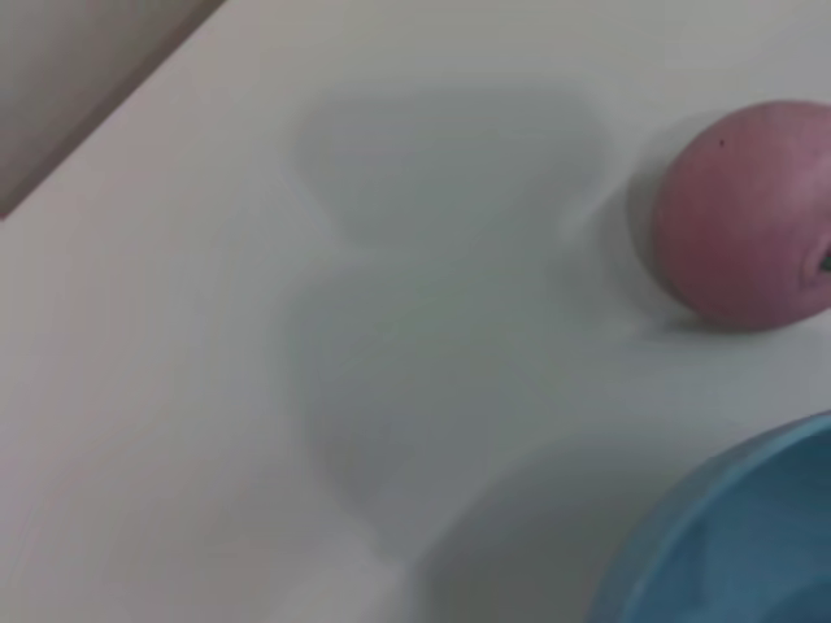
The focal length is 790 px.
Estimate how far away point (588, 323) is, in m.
0.259
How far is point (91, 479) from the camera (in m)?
0.276
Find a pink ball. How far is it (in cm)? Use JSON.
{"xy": [743, 214], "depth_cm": 21.5}
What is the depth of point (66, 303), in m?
0.288
